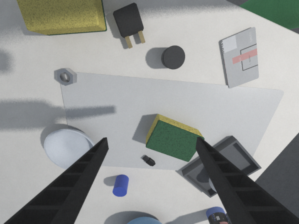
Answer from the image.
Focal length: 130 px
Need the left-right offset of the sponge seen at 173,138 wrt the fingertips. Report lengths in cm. The lateral move that lines the hand up with the sponge seen at 173,138 is 4.0 cm to the right.
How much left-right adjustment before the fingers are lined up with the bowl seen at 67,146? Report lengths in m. To line the gripper up with the bowl seen at 67,146, it needs to move 0.186 m to the left.
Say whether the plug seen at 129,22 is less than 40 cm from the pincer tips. Yep.
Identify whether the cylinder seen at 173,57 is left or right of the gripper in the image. To reach the cylinder seen at 173,57, the hand has to go right.
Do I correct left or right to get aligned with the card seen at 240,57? Aligning the TCP with the card seen at 240,57 requires a shift to the right.
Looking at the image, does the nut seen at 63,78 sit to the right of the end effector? Nope.
